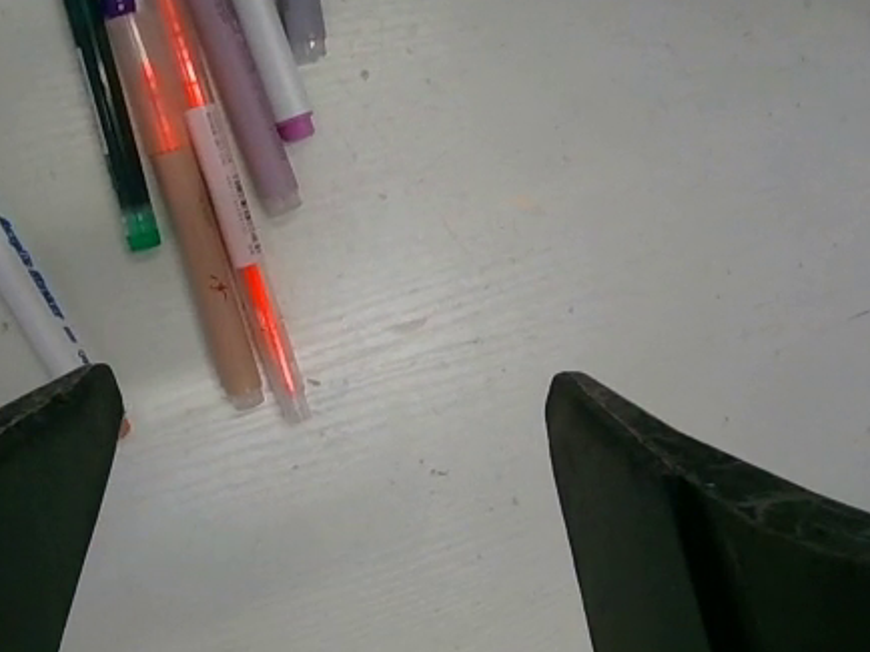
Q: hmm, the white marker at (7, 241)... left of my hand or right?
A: Left
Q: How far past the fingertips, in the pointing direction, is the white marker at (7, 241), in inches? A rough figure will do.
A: 3in
